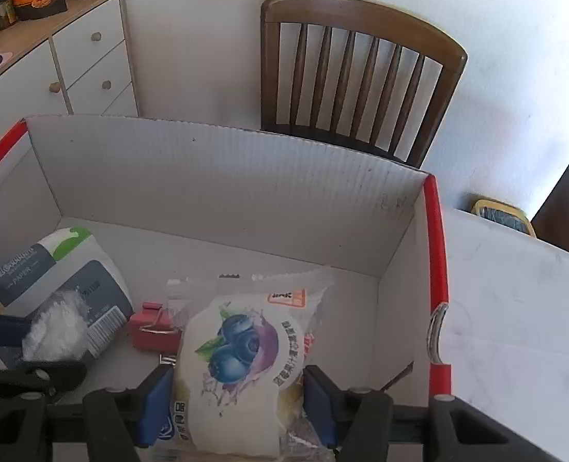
Question: What's the 3D distance point (147, 114) to point (499, 55)?
Answer: Around 1001 mm

Question: How far back from the lens is point (499, 55)?
Answer: Around 781 mm

Question: Point (165, 261) and point (492, 429): which one is nearer to the camera?
Answer: Point (492, 429)

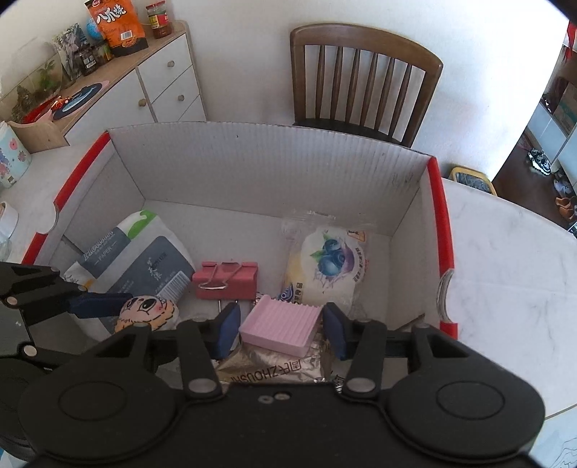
Question: What's the 3D distance point (283, 217) to point (198, 376)?
Answer: Around 214 mm

Question: How far back from the lens is point (198, 376)?
Answer: Around 60 mm

Question: Point (179, 292) and point (158, 313): which one is nearer to the camera?
Answer: Point (158, 313)

